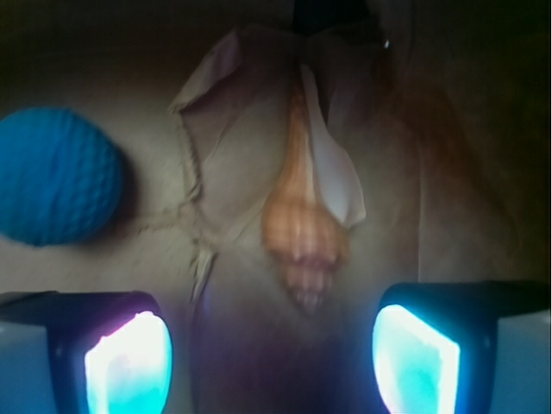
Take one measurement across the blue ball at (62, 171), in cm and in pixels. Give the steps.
True size ≈ 3.8 cm
Edge pixels: (62, 108), (62, 243)
Size in the image = 243 − 108 = 135 px
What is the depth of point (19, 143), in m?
0.066
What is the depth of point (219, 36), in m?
0.107
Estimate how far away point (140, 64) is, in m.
0.104
